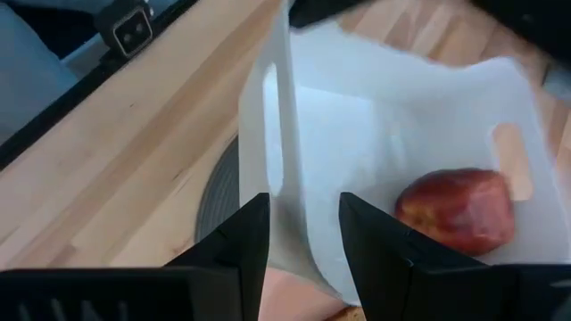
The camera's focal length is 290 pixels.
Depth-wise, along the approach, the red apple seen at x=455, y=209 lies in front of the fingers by 8.0 cm.
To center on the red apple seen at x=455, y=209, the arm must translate right.
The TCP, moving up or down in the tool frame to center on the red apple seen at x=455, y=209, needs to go 4.7 cm down.
